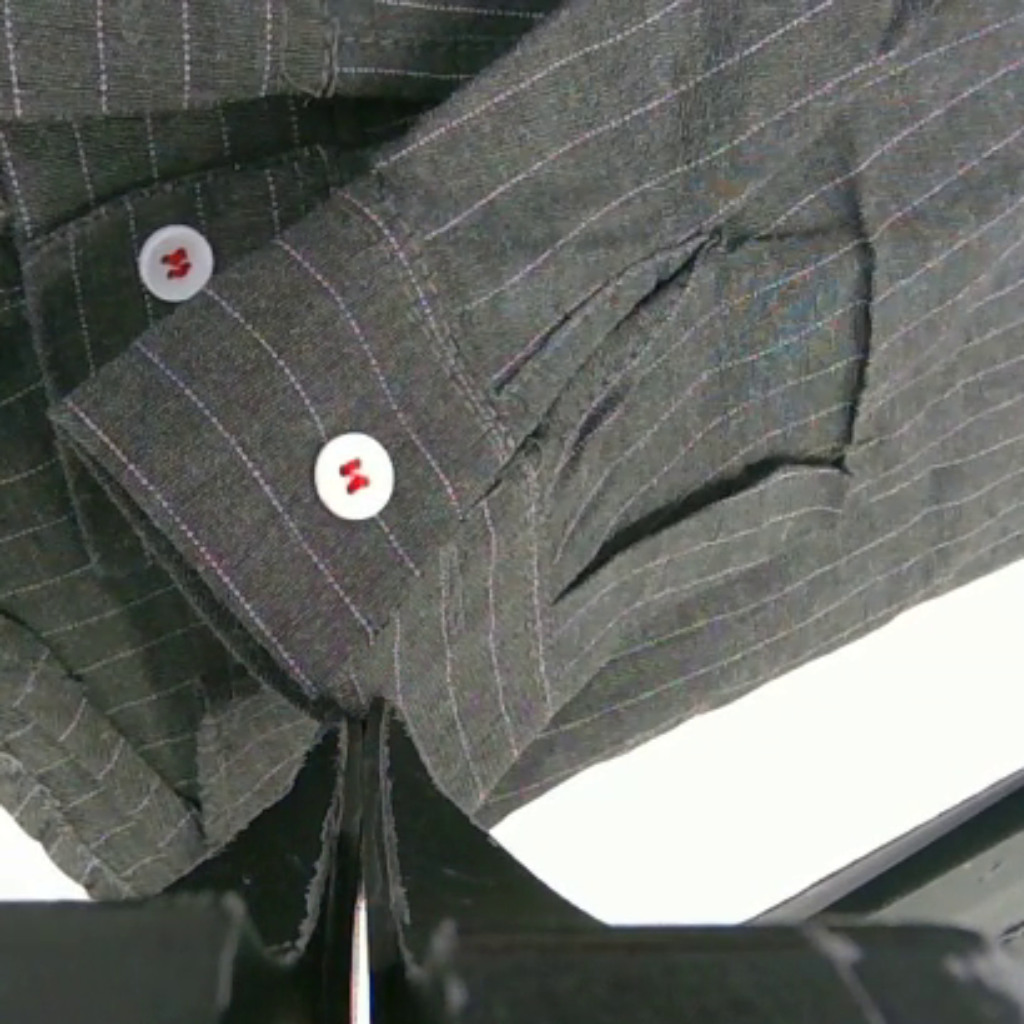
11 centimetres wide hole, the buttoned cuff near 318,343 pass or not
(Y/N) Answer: Y
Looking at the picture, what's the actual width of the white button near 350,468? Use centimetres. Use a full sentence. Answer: From the image, the width of the white button near 350,468 is estimated at 1.1 centimetres.
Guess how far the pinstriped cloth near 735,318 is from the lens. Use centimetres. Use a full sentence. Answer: The distance from the camera to the pinstriped cloth near 735,318 is 17.9 centimetres.
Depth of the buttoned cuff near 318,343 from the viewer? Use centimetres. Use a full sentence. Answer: In camera coordinates, the buttoned cuff near 318,343 has a depth of 13.2 centimetres.
